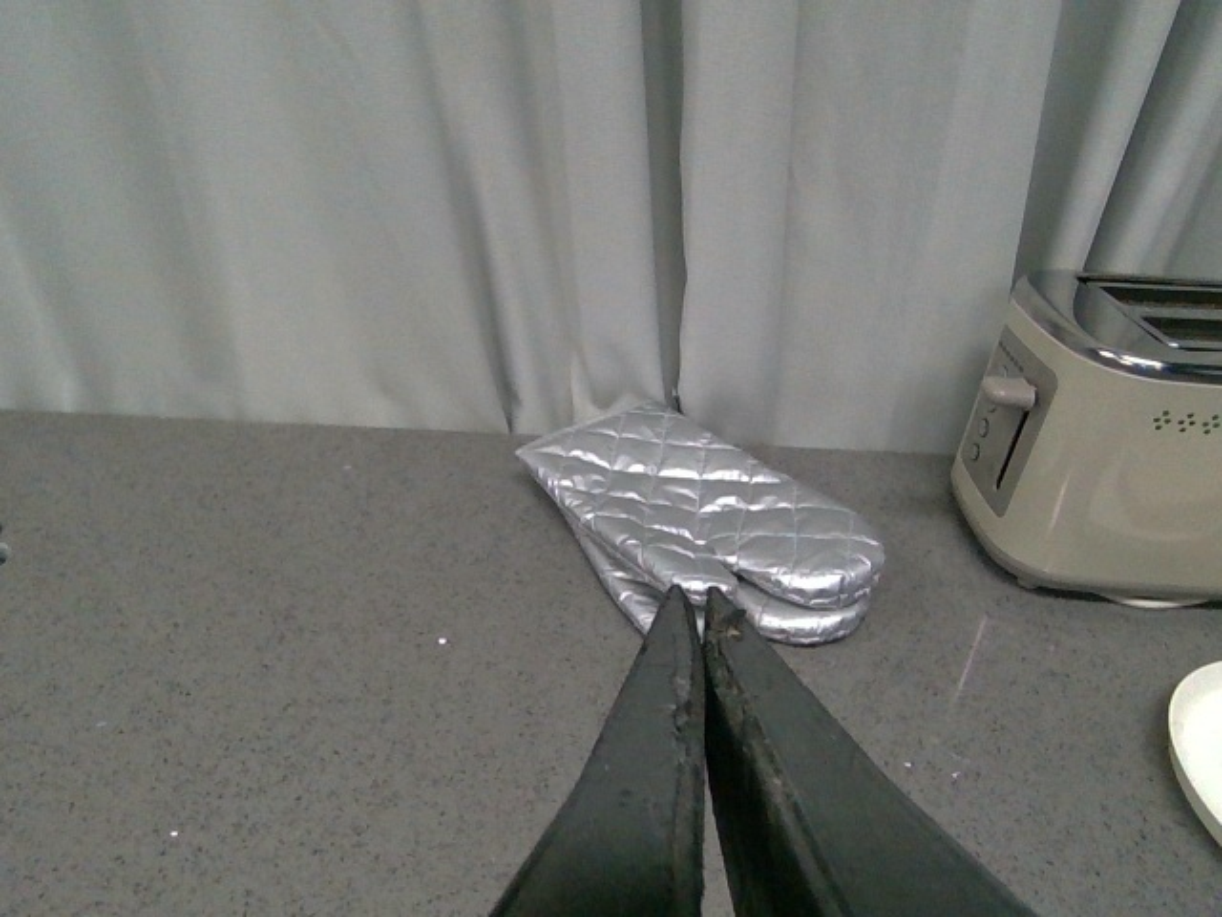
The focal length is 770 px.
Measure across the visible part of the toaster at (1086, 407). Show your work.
Physical span ≈ 22.1 cm
Edge pixels: (1086, 276), (1086, 591)
Span in pixels = 591 - 276 = 315 px
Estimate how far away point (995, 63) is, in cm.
50.6
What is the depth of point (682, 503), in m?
0.566
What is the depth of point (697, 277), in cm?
59.4
